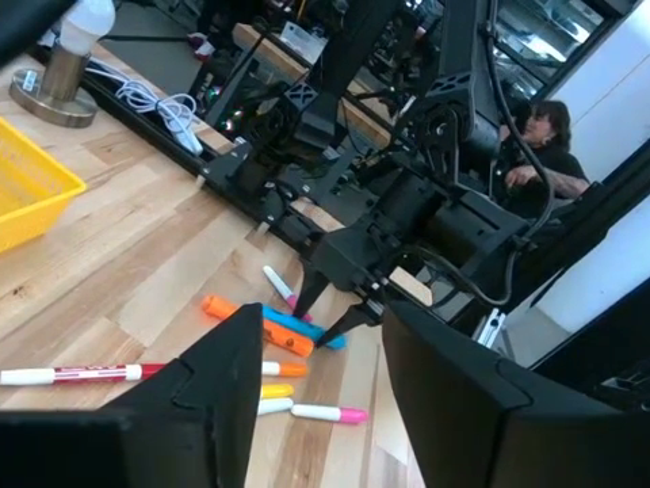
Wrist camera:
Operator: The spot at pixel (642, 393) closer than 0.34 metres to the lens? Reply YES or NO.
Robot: NO.
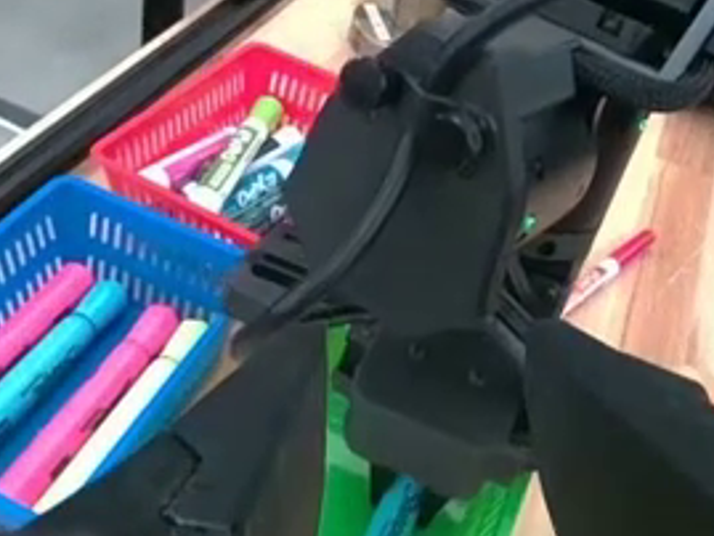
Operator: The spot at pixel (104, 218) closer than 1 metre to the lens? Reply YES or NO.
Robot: YES.
